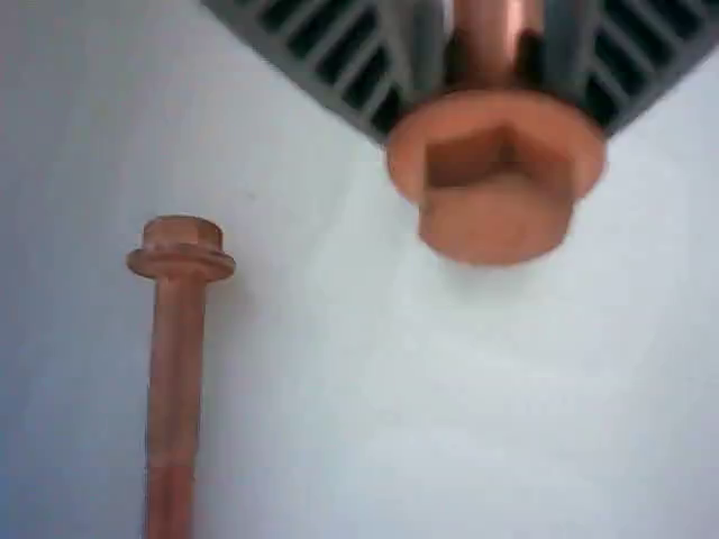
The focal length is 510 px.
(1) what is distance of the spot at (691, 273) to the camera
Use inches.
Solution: 8.2 in.
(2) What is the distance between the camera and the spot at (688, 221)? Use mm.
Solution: 207 mm.
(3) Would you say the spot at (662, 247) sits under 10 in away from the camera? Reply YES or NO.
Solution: YES.
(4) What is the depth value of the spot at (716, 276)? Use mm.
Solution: 208 mm.
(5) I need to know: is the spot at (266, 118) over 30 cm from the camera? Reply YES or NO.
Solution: NO.
